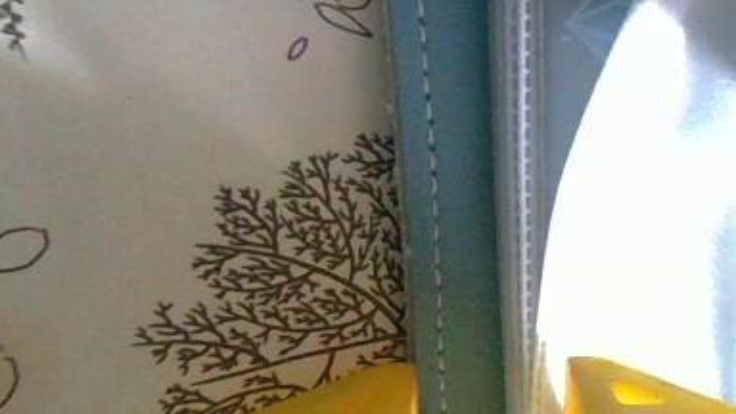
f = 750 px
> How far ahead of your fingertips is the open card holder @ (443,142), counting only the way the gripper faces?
Approx. 0.8 cm
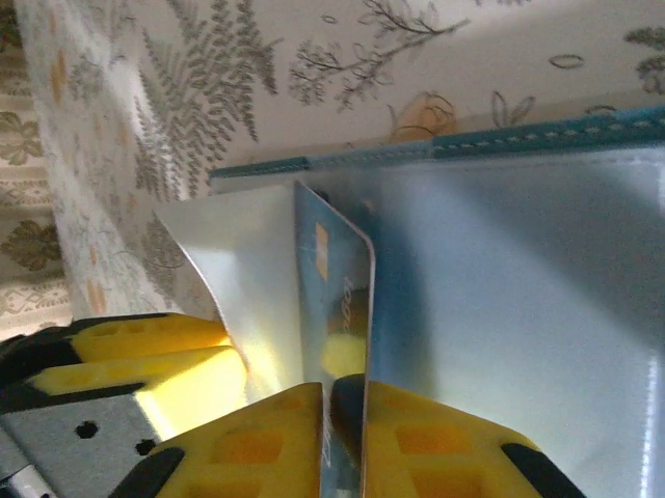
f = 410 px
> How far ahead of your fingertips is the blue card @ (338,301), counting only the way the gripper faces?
Approx. 1.5 cm
